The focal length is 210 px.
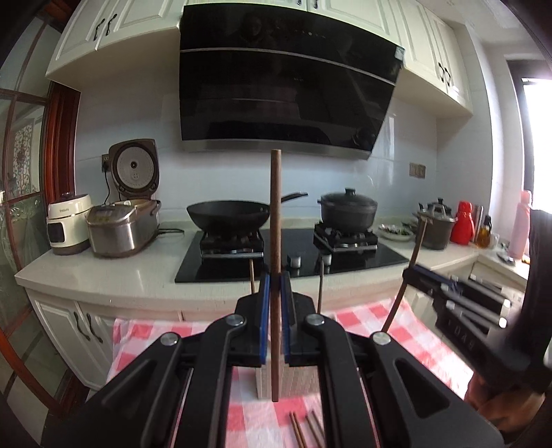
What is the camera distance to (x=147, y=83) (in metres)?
0.741

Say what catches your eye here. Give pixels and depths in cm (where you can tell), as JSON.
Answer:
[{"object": "red-and-white checked tablecloth", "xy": [362, 310], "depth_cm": 56.6}, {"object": "white ribbed holder", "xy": [296, 379], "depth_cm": 28.2}, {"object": "white stone counter", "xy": [120, 275], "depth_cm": 51.0}, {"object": "brown wooden chopstick", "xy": [275, 241]}]

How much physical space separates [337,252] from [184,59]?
35.96 inches

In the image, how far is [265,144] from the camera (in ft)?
2.862

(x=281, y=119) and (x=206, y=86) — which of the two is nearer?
(x=206, y=86)

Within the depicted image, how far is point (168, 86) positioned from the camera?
30.54 inches

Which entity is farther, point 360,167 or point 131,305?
point 360,167

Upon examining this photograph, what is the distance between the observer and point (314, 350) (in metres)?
0.066

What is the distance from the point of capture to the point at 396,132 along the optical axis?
1.081 metres

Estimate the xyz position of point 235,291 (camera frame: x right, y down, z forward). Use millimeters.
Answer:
(-99, 161, 507)

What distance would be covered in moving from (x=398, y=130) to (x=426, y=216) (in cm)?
64.4

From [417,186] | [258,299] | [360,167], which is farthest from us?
[417,186]

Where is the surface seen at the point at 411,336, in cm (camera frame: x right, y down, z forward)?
(36.5, 29.6, 43.0)

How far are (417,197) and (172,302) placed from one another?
153.2cm

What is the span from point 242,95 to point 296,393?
90.5cm

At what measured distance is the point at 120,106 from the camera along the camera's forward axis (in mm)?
743

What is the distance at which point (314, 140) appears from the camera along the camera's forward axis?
890mm

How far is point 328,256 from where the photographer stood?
2.078 feet
